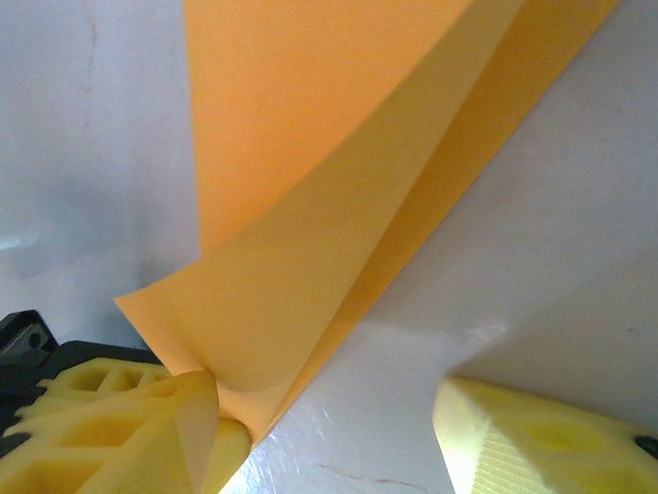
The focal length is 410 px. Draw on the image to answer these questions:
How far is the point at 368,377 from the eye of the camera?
0.335 ft

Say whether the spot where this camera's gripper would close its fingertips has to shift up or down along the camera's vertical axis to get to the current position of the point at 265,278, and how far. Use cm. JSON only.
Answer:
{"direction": "up", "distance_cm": 2.6}

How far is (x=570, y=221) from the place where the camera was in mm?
65

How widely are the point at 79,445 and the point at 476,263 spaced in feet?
0.252

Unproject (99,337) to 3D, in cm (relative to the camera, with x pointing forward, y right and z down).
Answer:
(19.6, -11.2, 4.4)

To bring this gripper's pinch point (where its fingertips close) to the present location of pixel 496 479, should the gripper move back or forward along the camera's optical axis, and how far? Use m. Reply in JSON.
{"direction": "back", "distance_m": 0.027}

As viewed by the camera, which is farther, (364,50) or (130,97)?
(130,97)

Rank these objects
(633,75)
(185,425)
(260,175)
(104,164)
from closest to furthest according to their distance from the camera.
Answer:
(633,75) → (185,425) → (260,175) → (104,164)

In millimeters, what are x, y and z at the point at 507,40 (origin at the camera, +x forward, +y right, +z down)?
(61, 28, -32)

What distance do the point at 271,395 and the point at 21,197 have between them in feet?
0.550

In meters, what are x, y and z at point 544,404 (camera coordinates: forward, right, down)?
(0.074, 0.040, 0.029)

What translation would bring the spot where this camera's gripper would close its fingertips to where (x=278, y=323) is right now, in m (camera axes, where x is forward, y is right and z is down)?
(0.009, -0.014, -0.014)

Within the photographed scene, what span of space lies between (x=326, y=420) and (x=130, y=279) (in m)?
0.095

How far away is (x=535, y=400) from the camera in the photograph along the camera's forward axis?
0.248 feet

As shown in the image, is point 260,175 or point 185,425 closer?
point 185,425

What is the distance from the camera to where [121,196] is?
14.1 cm

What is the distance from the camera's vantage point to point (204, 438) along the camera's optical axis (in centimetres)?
8.6

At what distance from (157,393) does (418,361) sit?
56mm

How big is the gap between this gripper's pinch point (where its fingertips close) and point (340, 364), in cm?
1.3

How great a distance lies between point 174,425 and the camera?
70 millimetres

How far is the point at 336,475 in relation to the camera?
0.124 meters

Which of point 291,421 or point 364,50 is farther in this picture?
point 291,421

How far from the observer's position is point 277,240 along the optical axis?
0.310ft

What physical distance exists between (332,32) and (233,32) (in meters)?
0.027

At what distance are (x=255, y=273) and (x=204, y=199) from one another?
0.103 ft

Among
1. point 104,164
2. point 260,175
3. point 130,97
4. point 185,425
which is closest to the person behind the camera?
point 185,425

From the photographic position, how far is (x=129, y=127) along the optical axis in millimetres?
125
